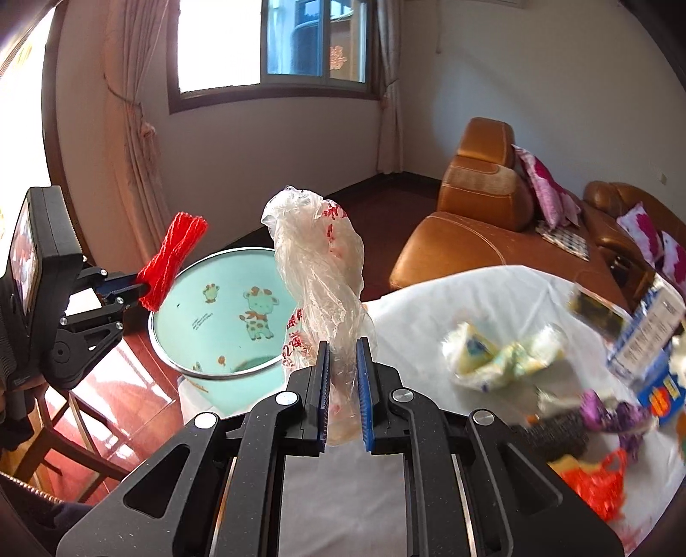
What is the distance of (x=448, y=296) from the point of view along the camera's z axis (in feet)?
0.904

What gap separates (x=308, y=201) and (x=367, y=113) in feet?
7.370

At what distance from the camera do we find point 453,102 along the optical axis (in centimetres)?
187.4

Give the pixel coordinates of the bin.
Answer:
(223, 309)

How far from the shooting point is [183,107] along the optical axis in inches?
31.14

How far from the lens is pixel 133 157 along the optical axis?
63.5 cm

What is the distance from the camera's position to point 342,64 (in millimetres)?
1588

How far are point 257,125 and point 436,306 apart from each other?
1.350m

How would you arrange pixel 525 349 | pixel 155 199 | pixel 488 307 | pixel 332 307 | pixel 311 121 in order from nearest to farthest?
pixel 332 307
pixel 525 349
pixel 488 307
pixel 155 199
pixel 311 121

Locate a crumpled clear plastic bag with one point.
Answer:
[320,279]

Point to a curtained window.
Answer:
[275, 43]

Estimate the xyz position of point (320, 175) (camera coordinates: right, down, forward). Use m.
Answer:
(-0.132, -0.747, 1.770)

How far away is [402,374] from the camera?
0.200 m

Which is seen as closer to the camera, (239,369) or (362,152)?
(239,369)

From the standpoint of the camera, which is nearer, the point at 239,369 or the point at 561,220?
the point at 239,369

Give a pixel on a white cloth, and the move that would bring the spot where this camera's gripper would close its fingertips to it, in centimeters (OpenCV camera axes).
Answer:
[472, 309], offset (14.3, -0.6, 13.1)

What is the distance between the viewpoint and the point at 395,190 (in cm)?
236.2

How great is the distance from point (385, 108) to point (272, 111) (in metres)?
1.285

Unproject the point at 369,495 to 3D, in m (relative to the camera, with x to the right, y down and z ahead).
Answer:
(0.019, 0.133, 0.124)

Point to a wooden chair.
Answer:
(52, 433)

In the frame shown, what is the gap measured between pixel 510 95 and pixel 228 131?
2313 millimetres

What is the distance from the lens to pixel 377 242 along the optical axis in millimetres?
1614
